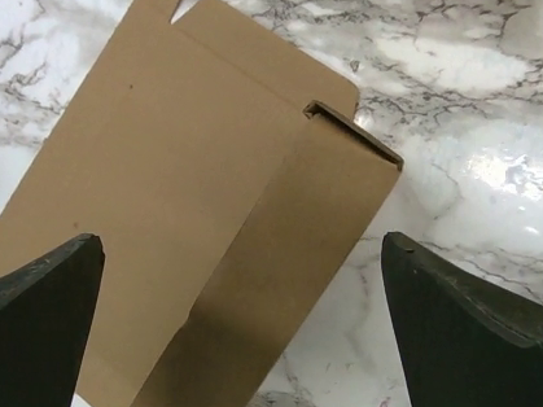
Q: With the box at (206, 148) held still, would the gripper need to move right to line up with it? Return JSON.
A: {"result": false}
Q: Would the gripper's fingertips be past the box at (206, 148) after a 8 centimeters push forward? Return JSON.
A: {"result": false}
